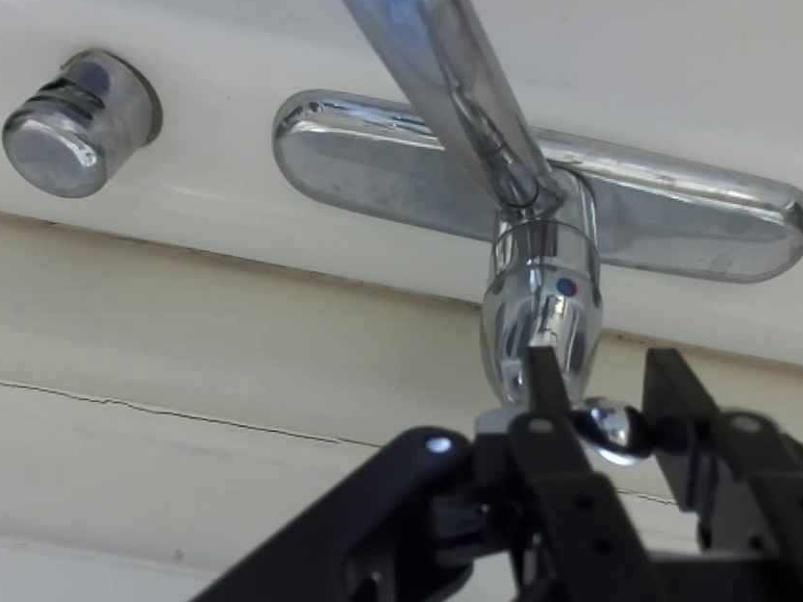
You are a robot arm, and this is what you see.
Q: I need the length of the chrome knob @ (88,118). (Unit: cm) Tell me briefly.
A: I'd put the chrome knob @ (88,118) at 6.7cm.
